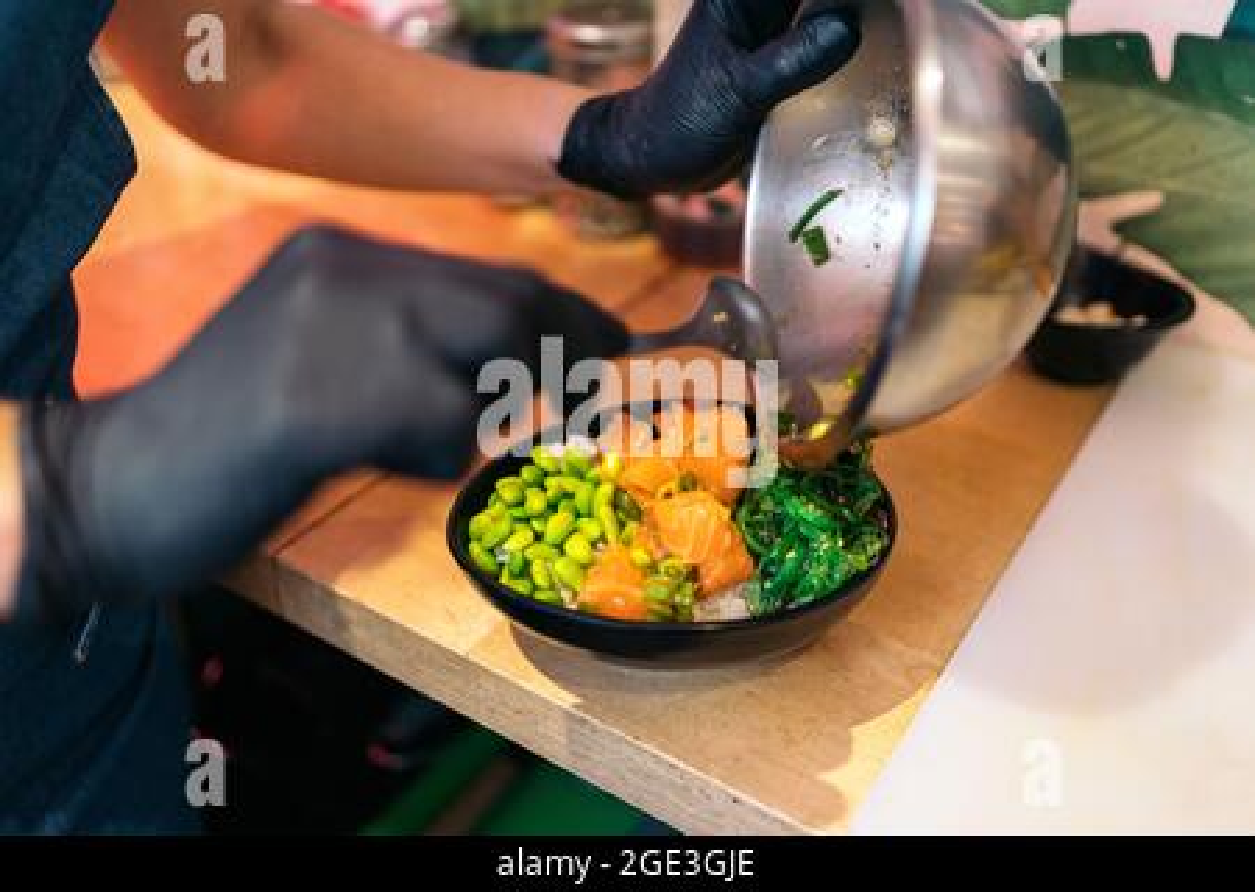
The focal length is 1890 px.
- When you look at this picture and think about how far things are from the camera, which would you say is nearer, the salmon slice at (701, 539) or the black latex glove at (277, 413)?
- The black latex glove.
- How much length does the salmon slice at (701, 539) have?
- ~4.7cm.
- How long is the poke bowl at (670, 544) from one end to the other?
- ~17.8cm.
